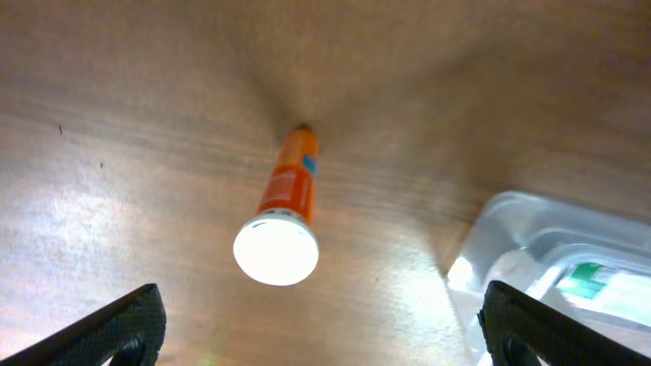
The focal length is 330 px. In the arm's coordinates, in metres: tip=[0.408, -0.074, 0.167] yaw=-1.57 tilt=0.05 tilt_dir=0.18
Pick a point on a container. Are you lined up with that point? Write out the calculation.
Container: pixel (277, 245)
Going straight down, the gripper lands at: (327, 135)
Offset right in the image ≈ -0.020 m
Offset up in the image ≈ -0.009 m
Image right, in the arm's axes = (cos(yaw), sin(yaw)) = (cos(-1.57), sin(-1.57)) = (0.001, -1.000)
Image up, in the arm's axes = (-sin(yaw), cos(yaw)) = (1.000, 0.001)
Move = offset right · image right + offset up · image up = -0.020 · (0.001, -1.000) + (-0.009) · (1.000, 0.001) = (-0.009, 0.020) m
New position = tip + move = (0.408, -0.074) + (-0.009, 0.020) = (0.399, -0.054) m
Distance to move = √((-0.009)² + 0.020²) = 0.022 m
Lined up (within 0.02 m)? 0.022 ≥ 0.02, so no
